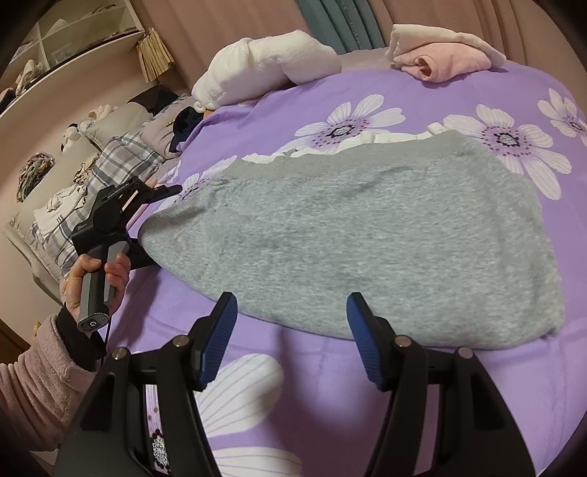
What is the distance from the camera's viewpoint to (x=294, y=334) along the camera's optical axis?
6.10 inches

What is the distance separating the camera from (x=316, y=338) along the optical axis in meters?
0.147

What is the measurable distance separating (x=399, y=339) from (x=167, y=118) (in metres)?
1.227

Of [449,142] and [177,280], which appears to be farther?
[177,280]

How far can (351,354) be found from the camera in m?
0.130

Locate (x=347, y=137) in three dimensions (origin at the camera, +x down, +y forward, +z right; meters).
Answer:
(-0.175, 0.345, 0.092)

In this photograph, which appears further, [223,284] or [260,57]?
[260,57]

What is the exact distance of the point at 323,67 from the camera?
1.463 feet

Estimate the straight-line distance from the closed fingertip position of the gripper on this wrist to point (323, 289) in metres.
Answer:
0.030

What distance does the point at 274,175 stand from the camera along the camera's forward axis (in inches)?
10.79

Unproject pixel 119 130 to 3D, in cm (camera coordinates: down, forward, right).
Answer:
(-65.2, 91.0, -103.2)

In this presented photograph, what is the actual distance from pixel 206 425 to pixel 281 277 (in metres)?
0.137

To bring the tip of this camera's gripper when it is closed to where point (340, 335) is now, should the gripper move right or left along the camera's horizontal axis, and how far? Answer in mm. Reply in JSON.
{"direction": "right", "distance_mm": 30}

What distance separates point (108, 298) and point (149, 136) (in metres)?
1.024

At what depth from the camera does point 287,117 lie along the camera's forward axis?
1.658 ft

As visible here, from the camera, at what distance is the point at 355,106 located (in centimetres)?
40.5

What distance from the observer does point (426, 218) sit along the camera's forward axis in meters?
0.157

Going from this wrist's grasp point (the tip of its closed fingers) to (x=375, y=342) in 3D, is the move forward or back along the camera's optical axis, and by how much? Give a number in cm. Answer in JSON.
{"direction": "back", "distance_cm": 5.3}

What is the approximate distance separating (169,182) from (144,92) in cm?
124.9

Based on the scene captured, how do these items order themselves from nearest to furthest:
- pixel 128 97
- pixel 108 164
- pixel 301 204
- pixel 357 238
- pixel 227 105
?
1. pixel 357 238
2. pixel 301 204
3. pixel 227 105
4. pixel 108 164
5. pixel 128 97

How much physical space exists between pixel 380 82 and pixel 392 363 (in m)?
0.552

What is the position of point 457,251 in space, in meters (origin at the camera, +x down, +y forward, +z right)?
(0.007, 0.129, 0.116)

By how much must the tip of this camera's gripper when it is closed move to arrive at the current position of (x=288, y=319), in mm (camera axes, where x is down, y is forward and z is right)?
(20, 26, -5)

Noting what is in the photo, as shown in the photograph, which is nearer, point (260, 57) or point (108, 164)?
point (260, 57)

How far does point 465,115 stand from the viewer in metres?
0.257

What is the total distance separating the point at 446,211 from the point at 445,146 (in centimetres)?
9.9

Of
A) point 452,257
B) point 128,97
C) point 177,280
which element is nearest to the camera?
point 452,257
